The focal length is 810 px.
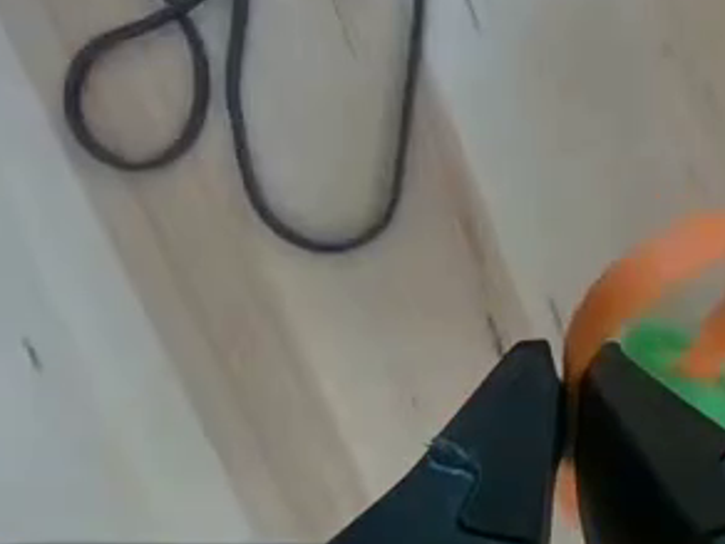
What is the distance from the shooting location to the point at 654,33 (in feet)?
0.458

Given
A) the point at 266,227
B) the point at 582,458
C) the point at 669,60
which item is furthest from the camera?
the point at 266,227

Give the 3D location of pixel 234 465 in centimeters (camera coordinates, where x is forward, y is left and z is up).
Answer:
(17.3, 2.5, -3.9)

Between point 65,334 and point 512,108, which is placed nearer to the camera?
point 512,108

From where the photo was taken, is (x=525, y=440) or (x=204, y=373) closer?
(x=525, y=440)

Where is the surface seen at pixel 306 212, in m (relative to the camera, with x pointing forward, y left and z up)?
(0.160, 0.010, 0.012)

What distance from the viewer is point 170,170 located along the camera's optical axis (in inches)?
6.44

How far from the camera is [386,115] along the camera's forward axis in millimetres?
153

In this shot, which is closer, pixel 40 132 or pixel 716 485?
pixel 716 485

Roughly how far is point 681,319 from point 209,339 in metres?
0.093

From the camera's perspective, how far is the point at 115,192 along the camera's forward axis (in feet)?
0.547

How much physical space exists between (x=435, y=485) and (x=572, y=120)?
9.6 cm

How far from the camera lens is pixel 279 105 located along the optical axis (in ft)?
0.515

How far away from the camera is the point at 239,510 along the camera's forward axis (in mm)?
174

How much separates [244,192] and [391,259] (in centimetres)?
3.1

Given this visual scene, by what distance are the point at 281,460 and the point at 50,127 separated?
0.079 metres

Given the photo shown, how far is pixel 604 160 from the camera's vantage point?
0.478 ft

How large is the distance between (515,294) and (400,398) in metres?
0.031

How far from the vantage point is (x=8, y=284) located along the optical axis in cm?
17.5

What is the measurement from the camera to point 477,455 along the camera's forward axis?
7.2 centimetres

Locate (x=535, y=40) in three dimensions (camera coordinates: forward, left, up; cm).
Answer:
(14.4, -3.2, 4.2)

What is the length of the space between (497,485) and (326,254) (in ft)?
0.322

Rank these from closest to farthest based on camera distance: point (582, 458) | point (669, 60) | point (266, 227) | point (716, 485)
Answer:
point (716, 485) < point (582, 458) < point (669, 60) < point (266, 227)
